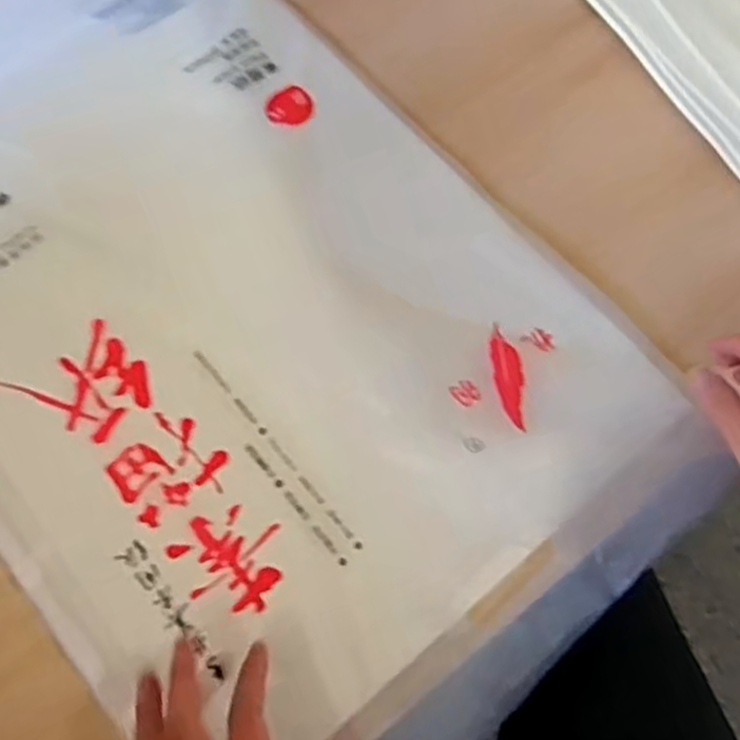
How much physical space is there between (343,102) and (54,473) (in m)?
0.34

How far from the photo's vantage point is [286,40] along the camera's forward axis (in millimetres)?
623

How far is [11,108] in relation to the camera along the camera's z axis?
0.61 m

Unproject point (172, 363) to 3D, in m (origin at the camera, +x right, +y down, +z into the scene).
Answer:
(-0.132, -0.005, 0.525)

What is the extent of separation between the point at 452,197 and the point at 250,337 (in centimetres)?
18.2

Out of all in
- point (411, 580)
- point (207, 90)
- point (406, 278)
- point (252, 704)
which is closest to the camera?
point (252, 704)

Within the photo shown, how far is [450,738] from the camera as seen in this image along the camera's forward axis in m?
0.44

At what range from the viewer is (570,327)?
1.721 feet

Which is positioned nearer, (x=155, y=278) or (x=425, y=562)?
(x=425, y=562)

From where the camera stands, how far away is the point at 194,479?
19.59 inches

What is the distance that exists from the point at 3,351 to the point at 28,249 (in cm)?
8.0

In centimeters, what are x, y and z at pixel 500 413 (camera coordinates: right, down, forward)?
(8.7, 2.8, 49.3)

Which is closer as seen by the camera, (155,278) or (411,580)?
(411,580)

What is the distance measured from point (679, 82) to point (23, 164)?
503 millimetres

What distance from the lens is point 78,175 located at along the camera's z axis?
0.58 meters

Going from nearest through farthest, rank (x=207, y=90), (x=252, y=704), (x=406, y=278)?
(x=252, y=704) → (x=406, y=278) → (x=207, y=90)

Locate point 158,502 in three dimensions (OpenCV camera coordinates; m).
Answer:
(-0.131, 0.083, 0.492)

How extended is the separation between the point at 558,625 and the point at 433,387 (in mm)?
165

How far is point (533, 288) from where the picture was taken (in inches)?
21.14

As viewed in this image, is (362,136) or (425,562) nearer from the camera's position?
(425,562)

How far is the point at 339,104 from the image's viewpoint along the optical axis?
1.950ft

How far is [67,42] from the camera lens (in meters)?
0.64

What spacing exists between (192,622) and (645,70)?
0.54 metres
